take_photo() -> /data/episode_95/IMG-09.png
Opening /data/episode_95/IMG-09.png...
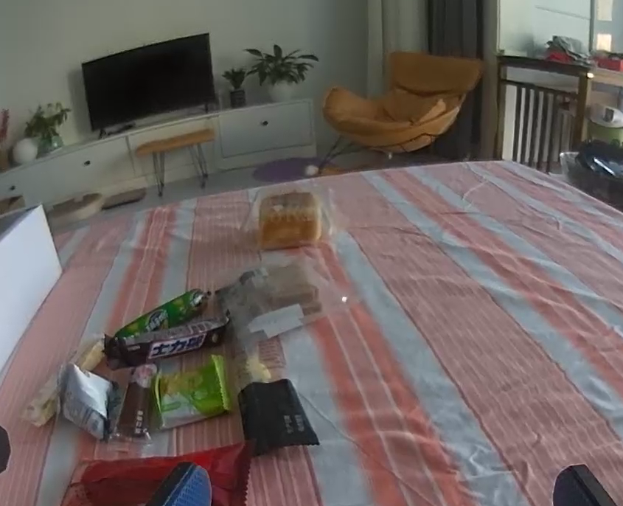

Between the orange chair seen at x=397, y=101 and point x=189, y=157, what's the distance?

about 1.32 meters

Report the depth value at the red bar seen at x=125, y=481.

about 0.21 meters

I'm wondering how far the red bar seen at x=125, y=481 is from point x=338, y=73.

about 3.06 meters

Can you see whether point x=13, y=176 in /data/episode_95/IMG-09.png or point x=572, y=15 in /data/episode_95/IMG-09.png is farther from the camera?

point x=13, y=176 in /data/episode_95/IMG-09.png

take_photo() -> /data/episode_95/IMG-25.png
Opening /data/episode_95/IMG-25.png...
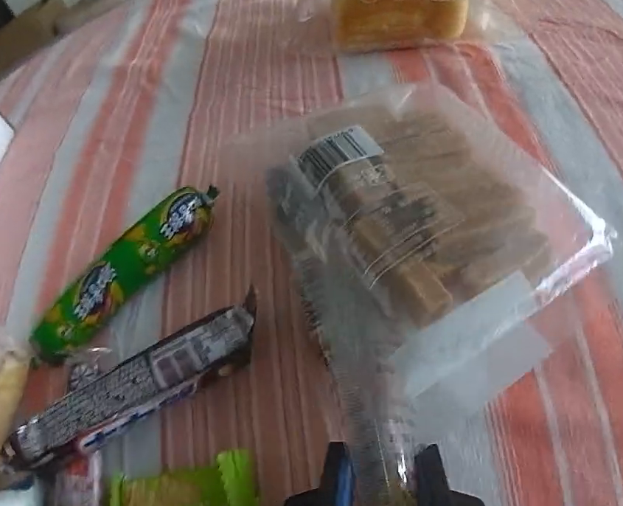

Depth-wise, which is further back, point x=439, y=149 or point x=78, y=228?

point x=78, y=228

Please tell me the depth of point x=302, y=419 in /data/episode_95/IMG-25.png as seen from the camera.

about 0.12 meters

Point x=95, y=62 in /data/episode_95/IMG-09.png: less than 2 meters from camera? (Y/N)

N

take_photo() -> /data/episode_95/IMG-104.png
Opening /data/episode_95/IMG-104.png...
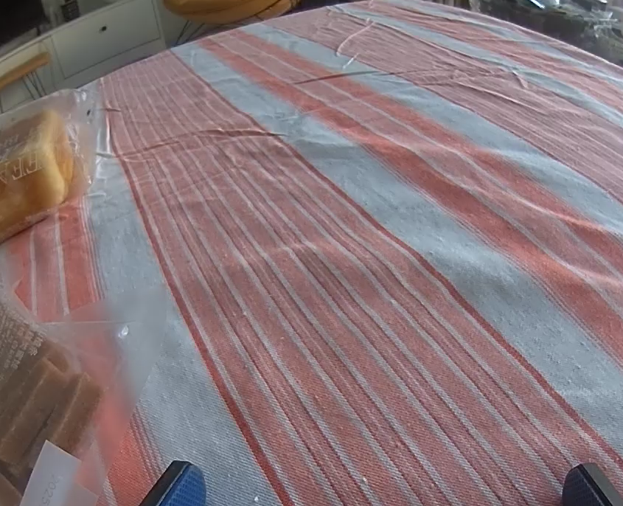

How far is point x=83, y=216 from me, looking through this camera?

about 0.22 meters

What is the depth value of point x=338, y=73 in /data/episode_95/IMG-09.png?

about 2.95 meters

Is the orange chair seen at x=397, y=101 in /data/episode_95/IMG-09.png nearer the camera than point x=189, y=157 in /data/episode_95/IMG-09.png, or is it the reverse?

the orange chair seen at x=397, y=101 in /data/episode_95/IMG-09.png

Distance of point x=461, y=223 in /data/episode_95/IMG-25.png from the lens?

about 0.12 meters

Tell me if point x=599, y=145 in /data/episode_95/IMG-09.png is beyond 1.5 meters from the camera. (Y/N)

N

